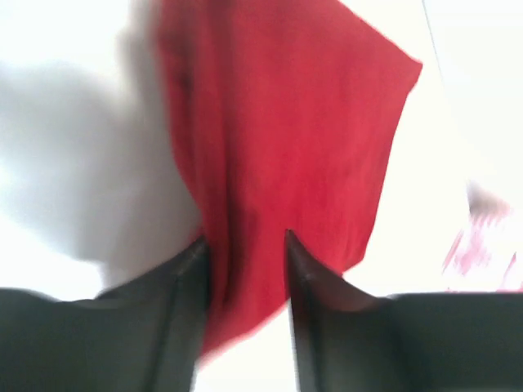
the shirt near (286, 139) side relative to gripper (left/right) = Right.
